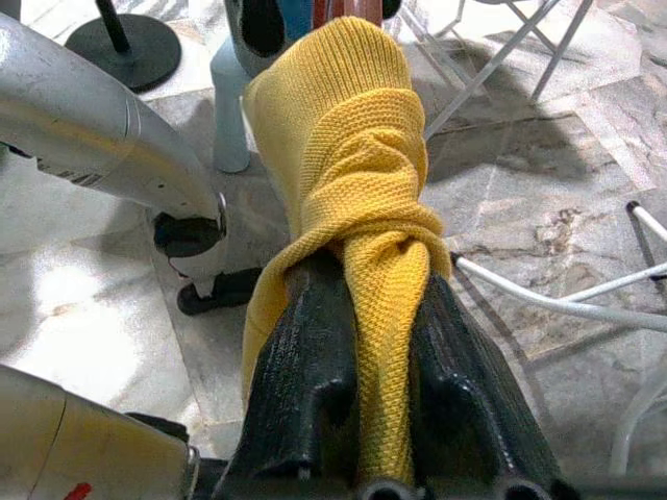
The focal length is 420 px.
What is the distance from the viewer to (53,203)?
0.922 meters

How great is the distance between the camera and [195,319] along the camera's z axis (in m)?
0.842

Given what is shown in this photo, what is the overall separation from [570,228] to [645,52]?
779mm

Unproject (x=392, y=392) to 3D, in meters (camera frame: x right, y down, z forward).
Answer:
(0.009, 0.021, 0.061)

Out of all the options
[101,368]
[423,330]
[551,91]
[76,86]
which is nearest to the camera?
[423,330]

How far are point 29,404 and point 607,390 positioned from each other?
98.4 centimetres

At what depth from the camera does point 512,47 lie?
92.2 centimetres

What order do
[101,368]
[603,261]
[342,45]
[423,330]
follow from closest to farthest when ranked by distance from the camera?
[423,330] < [342,45] < [101,368] < [603,261]

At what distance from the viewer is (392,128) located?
92 mm

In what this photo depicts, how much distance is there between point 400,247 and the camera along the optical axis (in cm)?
7.6

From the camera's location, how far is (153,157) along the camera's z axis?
396 millimetres

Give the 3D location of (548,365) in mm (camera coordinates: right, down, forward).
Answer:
(448, 249, 870)

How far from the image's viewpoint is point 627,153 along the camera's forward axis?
3.767 ft

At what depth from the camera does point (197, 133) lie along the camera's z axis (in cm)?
103.8

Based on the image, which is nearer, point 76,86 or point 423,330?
point 423,330

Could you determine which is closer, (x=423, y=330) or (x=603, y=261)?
(x=423, y=330)

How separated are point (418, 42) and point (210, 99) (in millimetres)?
642

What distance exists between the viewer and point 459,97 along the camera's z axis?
0.998 metres

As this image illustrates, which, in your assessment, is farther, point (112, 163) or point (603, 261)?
point (603, 261)

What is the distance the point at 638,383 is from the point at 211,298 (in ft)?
2.929

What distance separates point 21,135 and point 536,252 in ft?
3.217

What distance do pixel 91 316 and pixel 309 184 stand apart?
87.6 cm

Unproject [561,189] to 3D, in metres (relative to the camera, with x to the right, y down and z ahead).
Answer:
(0.583, -0.142, 1.071)
